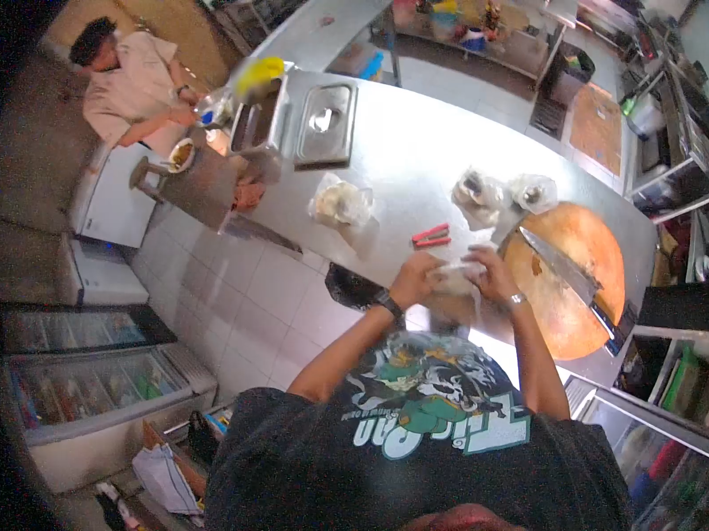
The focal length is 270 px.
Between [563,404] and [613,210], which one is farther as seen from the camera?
[613,210]

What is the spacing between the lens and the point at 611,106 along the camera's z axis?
1110mm

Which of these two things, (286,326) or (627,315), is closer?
(627,315)

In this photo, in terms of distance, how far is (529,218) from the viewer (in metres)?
0.537

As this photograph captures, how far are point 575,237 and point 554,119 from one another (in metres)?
1.380

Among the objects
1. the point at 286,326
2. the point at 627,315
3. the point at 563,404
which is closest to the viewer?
the point at 563,404

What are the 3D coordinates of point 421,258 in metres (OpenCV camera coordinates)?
(0.129, -0.013, 0.518)

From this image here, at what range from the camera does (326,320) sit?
1.445 metres

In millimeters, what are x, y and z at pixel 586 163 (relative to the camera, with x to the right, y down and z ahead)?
(1455, -671, 1177)

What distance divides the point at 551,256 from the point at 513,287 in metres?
0.178

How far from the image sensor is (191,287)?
1732mm

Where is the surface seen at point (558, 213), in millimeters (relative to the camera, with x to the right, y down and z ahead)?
(491, -132, 519)

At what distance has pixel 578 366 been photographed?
506 millimetres

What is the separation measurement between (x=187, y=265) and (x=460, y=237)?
1852mm

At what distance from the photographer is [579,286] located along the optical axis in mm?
480

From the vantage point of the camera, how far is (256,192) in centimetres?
76.8

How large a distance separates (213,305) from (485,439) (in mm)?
1863

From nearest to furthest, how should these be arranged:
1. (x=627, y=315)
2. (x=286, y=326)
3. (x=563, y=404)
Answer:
(x=563, y=404)
(x=627, y=315)
(x=286, y=326)

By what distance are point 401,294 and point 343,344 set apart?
0.144 meters

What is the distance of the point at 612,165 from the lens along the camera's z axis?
3.639ft

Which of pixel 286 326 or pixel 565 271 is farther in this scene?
pixel 286 326

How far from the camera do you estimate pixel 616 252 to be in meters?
0.457

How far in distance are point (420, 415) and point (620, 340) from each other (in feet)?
2.299
